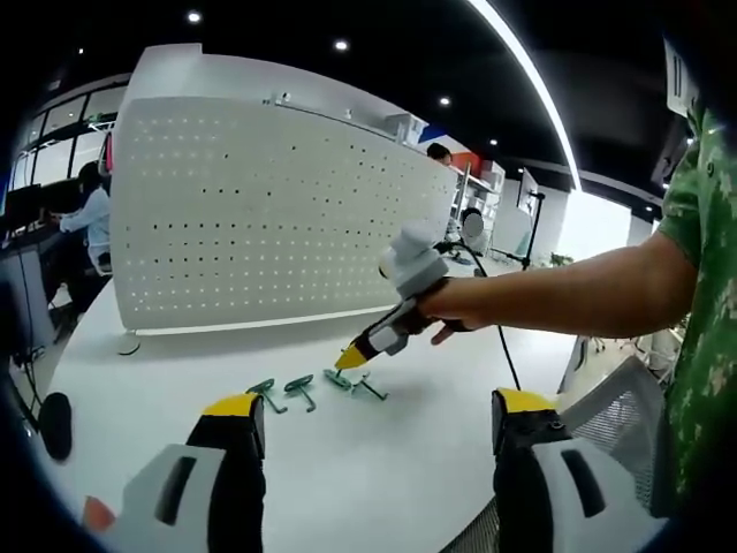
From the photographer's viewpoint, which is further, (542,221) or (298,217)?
(542,221)

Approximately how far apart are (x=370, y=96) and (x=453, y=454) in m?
3.674

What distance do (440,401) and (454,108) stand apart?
405.5 centimetres

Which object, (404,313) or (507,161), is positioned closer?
(404,313)

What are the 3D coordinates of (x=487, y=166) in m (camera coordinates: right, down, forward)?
(2.339, -2.398, 4.240)

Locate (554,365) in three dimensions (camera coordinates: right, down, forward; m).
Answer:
(0.431, 0.199, 0.441)

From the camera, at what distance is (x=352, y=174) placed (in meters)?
0.404

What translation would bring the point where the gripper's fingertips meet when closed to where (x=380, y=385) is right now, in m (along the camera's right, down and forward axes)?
(0.011, 0.098, 0.207)

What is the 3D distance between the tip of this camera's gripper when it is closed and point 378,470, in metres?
0.160

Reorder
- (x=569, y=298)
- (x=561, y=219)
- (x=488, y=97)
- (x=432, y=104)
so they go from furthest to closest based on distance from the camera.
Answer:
(x=561, y=219), (x=432, y=104), (x=488, y=97), (x=569, y=298)

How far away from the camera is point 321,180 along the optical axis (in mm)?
374

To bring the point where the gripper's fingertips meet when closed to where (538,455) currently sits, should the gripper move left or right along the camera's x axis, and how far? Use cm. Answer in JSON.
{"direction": "right", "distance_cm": 5.5}

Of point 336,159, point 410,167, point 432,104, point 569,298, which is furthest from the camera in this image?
point 432,104

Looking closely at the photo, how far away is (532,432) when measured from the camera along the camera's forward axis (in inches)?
2.51

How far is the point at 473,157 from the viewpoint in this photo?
4225 millimetres

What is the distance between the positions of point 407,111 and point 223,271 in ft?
12.829

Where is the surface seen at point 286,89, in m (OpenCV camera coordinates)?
(-1.010, -2.206, 1.993)

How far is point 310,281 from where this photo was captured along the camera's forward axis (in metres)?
0.437

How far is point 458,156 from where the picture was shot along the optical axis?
4000mm

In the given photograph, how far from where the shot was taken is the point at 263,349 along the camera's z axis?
34.6 centimetres

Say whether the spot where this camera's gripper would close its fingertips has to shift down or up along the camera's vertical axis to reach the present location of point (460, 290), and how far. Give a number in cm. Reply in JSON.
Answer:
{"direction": "up", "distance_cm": 4.1}

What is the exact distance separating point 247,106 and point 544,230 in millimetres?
5703

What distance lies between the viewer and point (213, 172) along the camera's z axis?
0.872 ft

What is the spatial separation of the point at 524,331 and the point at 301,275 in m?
0.626

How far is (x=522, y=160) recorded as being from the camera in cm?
400.7

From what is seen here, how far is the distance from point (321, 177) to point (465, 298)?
29.4cm

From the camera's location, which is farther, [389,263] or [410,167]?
[410,167]
